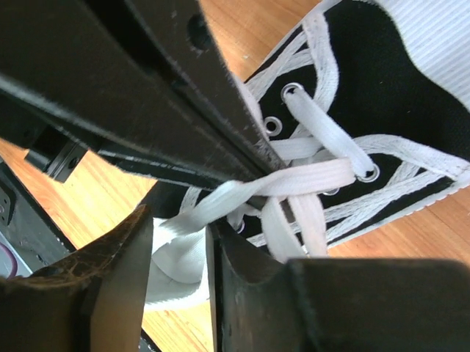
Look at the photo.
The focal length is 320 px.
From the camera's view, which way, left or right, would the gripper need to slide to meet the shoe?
Right
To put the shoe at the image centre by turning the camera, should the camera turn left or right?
Right
